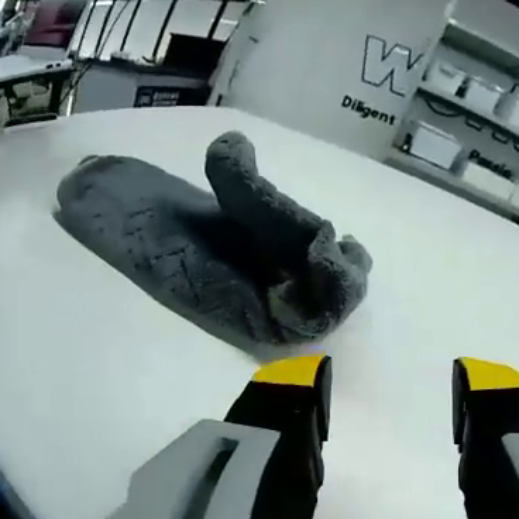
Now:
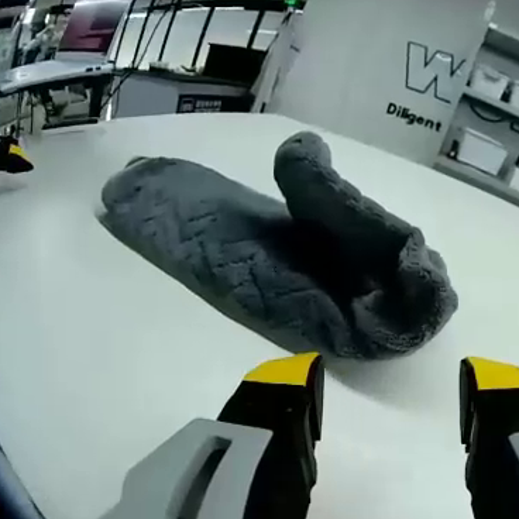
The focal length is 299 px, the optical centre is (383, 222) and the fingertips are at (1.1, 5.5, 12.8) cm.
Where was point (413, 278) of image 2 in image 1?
[319, 268]
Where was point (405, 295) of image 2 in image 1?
[313, 284]
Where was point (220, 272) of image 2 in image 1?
[157, 265]
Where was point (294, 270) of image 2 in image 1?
[217, 261]
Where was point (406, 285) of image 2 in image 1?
[314, 275]
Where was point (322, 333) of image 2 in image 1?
[243, 320]
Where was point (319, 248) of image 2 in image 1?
[244, 242]
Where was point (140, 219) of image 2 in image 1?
[89, 215]
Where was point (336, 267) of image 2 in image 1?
[253, 258]
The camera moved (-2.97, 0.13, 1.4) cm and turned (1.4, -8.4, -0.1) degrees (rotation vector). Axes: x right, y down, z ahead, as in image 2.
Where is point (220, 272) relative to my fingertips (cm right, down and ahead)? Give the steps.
Same point in image 1: (157, 265)
Lens distortion: too large to triangulate
Depth by eye ≈ 17.8 cm
Right of the camera ≈ -11.0 cm
Down from the camera ≈ 3.4 cm
From the fingertips = (right, down, depth) − fingertips = (-11.0, 3.4, 17.8) − (1.1, 5.5, 12.8) = (-12.1, -2.1, 5.0) cm
If I closed now, would that point be between the fingertips? no
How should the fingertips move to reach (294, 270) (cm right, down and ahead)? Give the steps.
Same point in image 1: (217, 261)
Lens distortion: too large to triangulate
Depth by eye ≈ 18.9 cm
Right of the camera ≈ -5.9 cm
Down from the camera ≈ 3.1 cm
From the fingertips = (right, down, depth) − fingertips = (-5.9, 3.1, 18.9) − (1.1, 5.5, 12.8) = (-7.0, -2.4, 6.1) cm
If I closed now, would that point be between the fingertips? no
